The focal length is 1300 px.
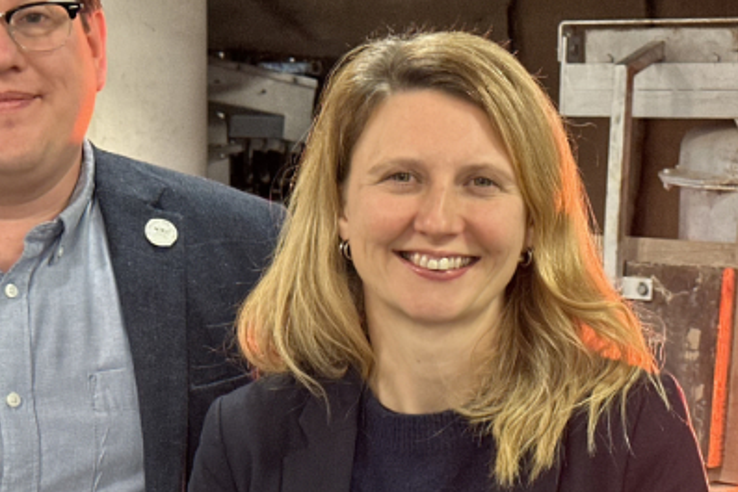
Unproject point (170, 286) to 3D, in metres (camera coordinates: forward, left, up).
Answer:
(1.90, 0.29, -0.06)

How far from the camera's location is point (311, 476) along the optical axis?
1.56 metres

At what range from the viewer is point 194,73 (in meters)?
3.83

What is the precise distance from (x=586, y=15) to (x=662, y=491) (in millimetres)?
2610

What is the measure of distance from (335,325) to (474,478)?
11.2 inches

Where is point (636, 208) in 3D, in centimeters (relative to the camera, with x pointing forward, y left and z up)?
(378, -78, 11)

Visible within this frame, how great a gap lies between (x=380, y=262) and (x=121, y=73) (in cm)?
231

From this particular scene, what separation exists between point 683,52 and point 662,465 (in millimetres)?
1938

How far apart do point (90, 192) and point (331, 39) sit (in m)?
2.50

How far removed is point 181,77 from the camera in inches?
149

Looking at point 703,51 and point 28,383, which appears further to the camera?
point 703,51

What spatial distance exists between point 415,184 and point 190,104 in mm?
2379

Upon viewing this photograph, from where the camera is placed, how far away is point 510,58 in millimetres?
1568

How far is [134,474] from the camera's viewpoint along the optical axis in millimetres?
1843

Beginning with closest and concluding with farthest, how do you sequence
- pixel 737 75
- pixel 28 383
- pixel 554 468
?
pixel 554 468 < pixel 28 383 < pixel 737 75

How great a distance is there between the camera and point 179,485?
1843 millimetres

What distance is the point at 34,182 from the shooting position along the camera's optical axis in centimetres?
182

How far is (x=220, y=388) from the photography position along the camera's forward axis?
1.93 meters

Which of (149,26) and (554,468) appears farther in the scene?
(149,26)

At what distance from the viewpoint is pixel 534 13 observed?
3.96 metres

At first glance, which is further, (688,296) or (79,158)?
(688,296)

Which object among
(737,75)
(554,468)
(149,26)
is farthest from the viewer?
(149,26)

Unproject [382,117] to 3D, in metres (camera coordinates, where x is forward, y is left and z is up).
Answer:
(1.58, -0.02, 0.16)
